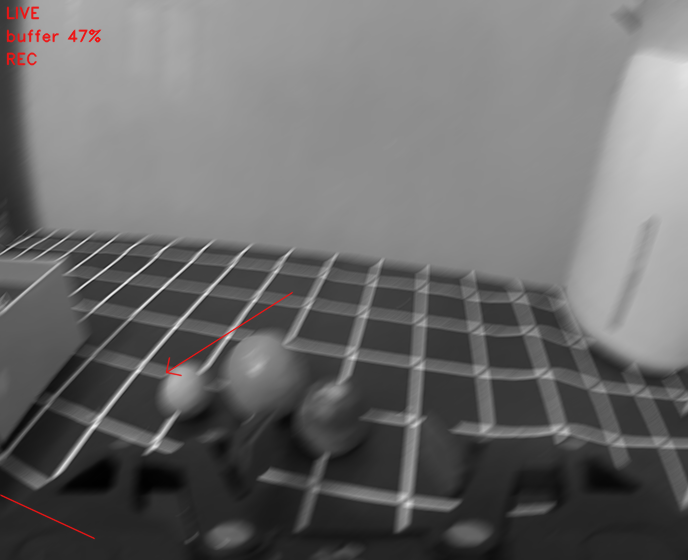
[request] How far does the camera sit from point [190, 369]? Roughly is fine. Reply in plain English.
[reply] Point [190, 369] lies at roughly 18 cm from the camera.
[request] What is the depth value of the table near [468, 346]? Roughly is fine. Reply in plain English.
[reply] The scene depth at the table near [468, 346] is 24 cm.
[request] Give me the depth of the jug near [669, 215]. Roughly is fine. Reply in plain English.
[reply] The range from the camera to the jug near [669, 215] is 18 cm.
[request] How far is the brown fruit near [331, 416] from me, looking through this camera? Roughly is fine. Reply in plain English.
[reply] The scene depth at the brown fruit near [331, 416] is 16 cm.
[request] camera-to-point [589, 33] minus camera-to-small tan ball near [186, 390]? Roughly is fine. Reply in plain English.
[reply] From the camera, point [589, 33] is more distant than the small tan ball near [186, 390] by 8 cm.
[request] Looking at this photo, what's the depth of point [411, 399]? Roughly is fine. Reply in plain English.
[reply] The scene depth at point [411, 399] is 20 cm.
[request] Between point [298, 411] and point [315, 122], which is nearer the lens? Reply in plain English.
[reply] Looking at point [315, 122] and point [298, 411], what sits nearer the lens is point [298, 411].
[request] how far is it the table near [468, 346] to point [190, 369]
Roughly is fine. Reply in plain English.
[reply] A straight line from the table near [468, 346] to point [190, 369] would be 16 cm long.
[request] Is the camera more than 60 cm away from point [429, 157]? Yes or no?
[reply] No.
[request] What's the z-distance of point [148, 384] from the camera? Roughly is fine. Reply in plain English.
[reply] From where the picture was taken, point [148, 384] is about 20 cm away.
